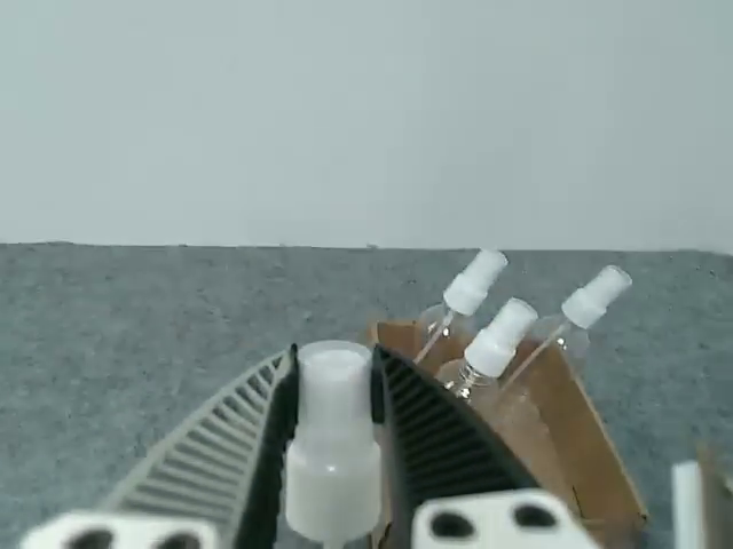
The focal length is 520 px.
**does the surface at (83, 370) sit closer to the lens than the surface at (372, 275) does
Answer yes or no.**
yes

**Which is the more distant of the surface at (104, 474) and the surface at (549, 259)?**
That's the surface at (549, 259).

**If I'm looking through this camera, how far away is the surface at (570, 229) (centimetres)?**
Maybe 73.4cm.

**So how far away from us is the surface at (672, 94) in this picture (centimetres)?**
Maybe 62.2cm.

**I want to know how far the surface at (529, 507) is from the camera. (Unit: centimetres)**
It's about 7.5cm away.

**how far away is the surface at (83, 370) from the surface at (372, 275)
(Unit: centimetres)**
About 33.0cm, straight-line.

